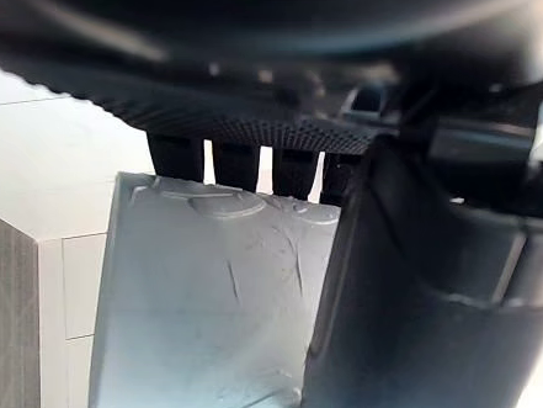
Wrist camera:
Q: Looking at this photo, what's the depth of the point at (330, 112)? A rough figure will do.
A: It's about 6 centimeters away.
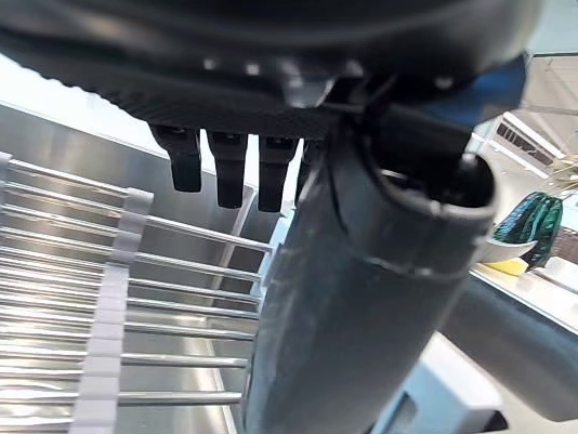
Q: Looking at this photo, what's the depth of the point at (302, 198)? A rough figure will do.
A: It's about 6 centimeters away.
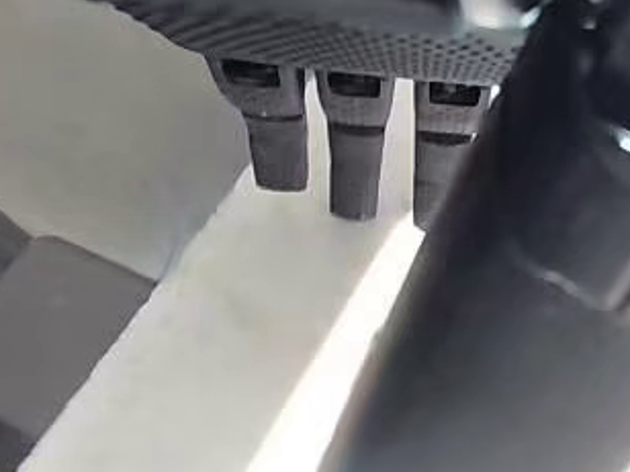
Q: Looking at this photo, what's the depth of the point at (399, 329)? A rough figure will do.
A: It's about 6 centimeters away.
